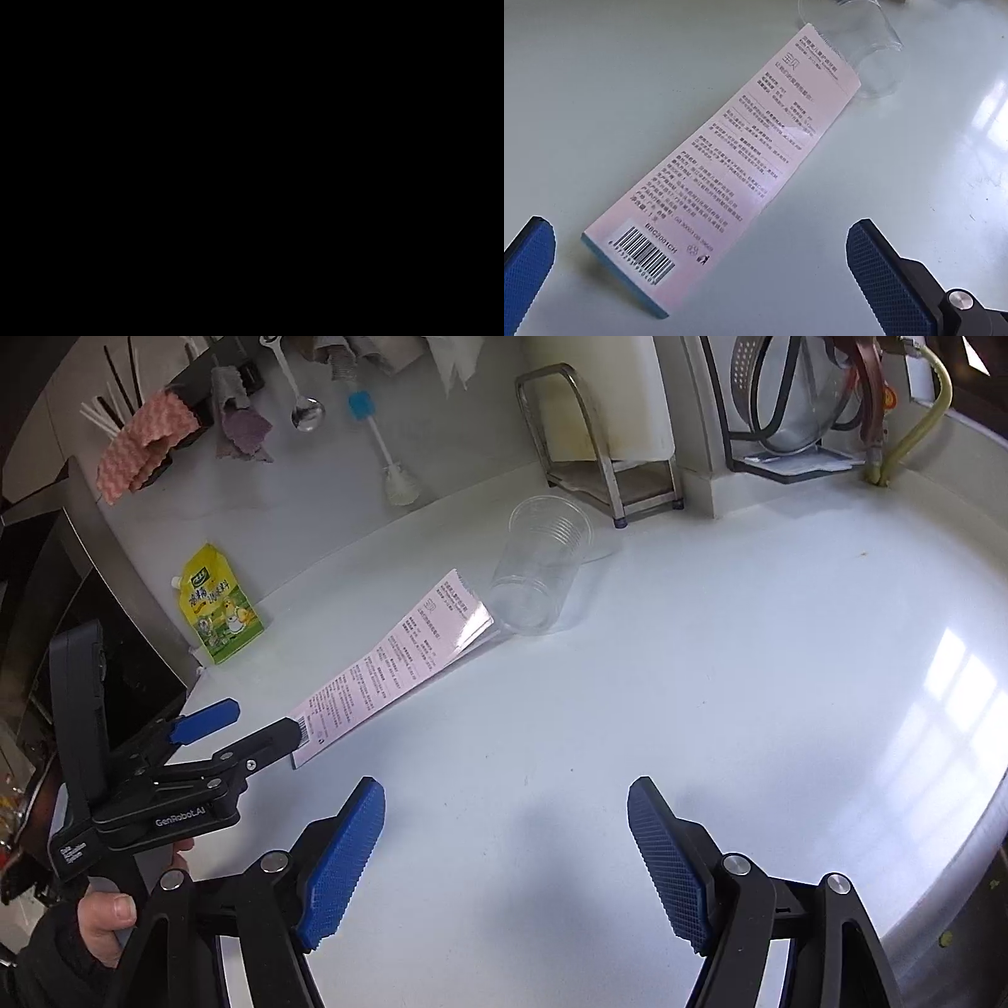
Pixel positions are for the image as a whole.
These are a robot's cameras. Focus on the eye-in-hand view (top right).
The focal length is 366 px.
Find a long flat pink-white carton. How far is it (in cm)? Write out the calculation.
Position in the image: (726, 173)
Endpoints: (695, 131), (765, 207)
Size in the image = sqrt((765 - 695)^2 + (207 - 131)^2) = 103 px
True size ≈ 5.4 cm
Distance = focal length * true size / size in the image = 366 * 5.4 / 103 = 19.2 cm
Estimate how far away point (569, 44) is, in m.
0.299
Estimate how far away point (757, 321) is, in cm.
13.9
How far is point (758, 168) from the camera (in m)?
0.188
